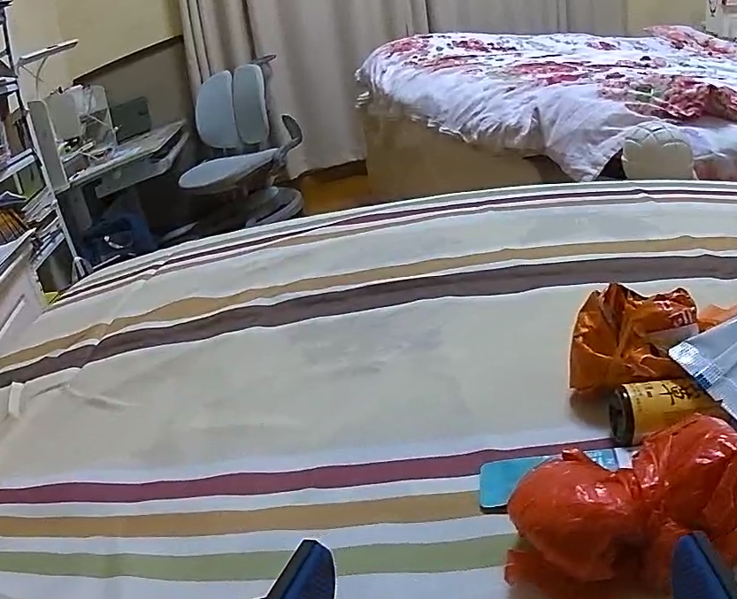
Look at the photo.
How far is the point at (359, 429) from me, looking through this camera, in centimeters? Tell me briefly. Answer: The distance from the camera to the point at (359, 429) is 23 centimeters.
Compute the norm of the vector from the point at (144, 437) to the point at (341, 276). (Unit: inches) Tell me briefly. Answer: Measured in 3D, the distance from the point at (144, 437) to the point at (341, 276) is 7 inches.
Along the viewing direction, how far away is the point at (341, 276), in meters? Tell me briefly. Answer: From where the picture was taken, the point at (341, 276) is about 0.37 meters away.
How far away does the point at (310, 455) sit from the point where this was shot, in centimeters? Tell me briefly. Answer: The point at (310, 455) has a depth from the camera of 22 centimeters.
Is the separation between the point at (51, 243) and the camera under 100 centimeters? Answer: No
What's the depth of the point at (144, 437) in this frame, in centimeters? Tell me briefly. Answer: The point at (144, 437) appears at a camera distance of 26 centimeters.
